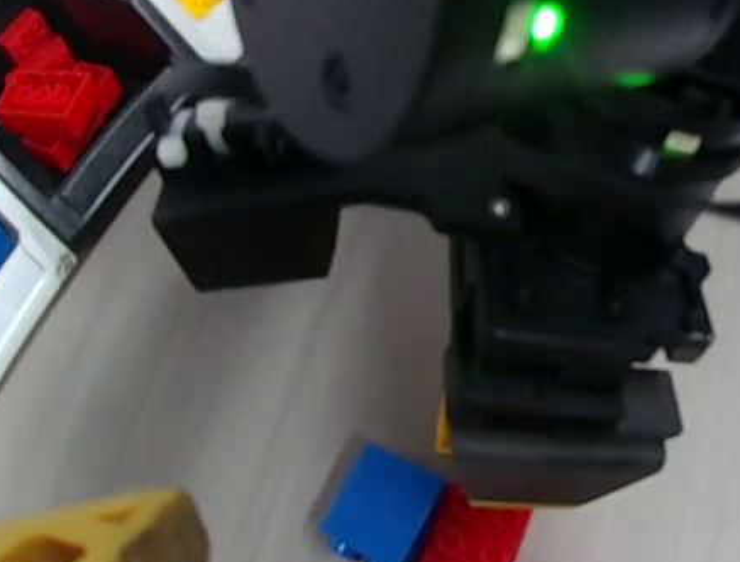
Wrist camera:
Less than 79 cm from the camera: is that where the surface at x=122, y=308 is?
yes

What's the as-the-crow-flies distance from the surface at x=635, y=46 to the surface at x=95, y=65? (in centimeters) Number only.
38.3

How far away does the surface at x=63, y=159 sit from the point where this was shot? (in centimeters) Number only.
37.1

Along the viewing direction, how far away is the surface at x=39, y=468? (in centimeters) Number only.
30.5

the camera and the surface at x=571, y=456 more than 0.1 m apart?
yes

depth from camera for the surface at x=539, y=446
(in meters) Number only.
0.164

